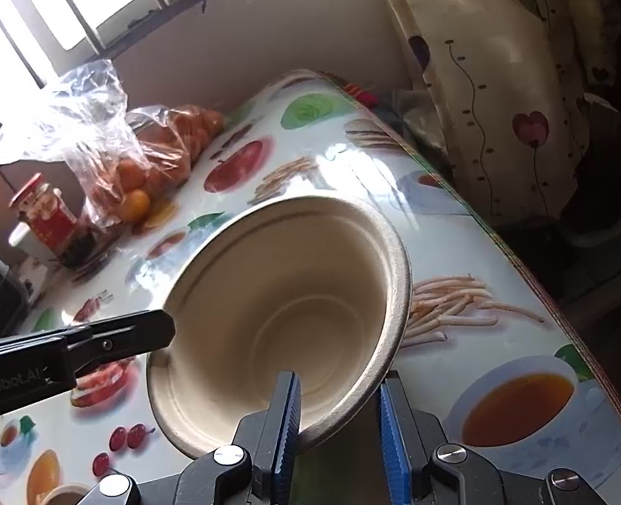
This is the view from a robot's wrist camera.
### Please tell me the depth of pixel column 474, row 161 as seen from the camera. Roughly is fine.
around 0.40 m

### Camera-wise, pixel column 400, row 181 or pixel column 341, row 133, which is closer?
pixel column 400, row 181

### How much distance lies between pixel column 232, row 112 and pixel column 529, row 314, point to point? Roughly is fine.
around 0.54 m

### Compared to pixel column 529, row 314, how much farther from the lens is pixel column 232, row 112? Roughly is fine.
around 0.42 m

